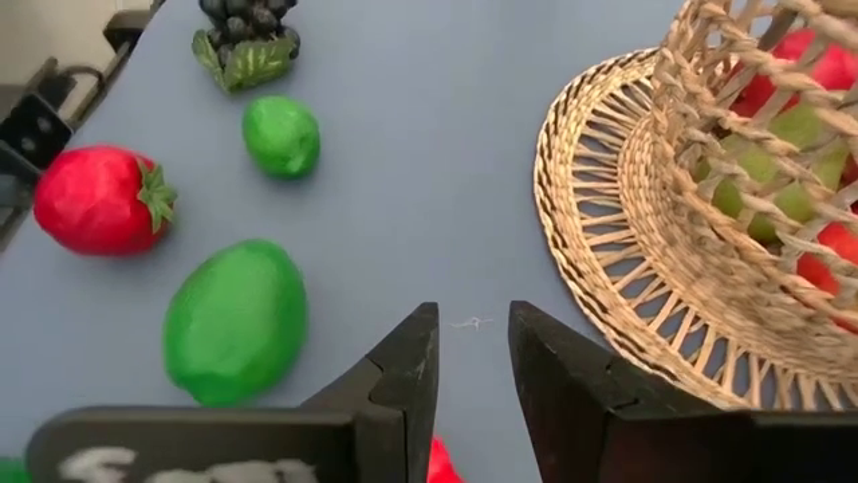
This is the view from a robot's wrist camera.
Operator: If this photo were mirrored horizontally, which would appear on the left, the round red fruit at (105, 199) or the green round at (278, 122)?
Robot: the green round
Operator: A caption banner slides in from one edge of the photo. From which edge, bottom or top, must it come to cover the round red fruit at (105, 199) before the green round?
Robot: bottom
Operator: After a horizontal flip of this frame, like a selfie preview, where would the green round appear: right or left?
Robot: right
Operator: Tapping the basket at (680, 262) on its left edge sends it which way, toward the centre or away from the centre of the image?
Robot: away from the centre
Operator: Would the test x < width / 2 evaluate to true for the round red fruit at (105, 199)?
Robot: yes
Operator: Trimming the image upward from its lower edge, which of the round red fruit at (105, 199) or the green round is the last to be trimmed off?
Robot: the green round
